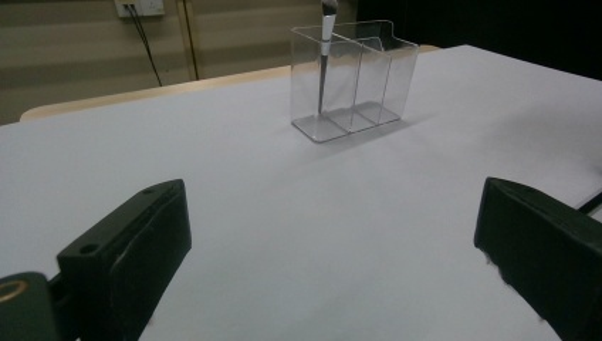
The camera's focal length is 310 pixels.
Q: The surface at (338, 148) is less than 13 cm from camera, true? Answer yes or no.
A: No.
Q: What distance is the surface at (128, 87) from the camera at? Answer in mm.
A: 1319 mm.
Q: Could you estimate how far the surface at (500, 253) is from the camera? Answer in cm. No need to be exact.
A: 8 cm.
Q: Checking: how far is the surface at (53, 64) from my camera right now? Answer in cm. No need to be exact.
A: 113 cm.
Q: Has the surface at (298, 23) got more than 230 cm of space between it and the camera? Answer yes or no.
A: No.
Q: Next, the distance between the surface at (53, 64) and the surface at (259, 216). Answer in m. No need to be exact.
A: 1.34 m.
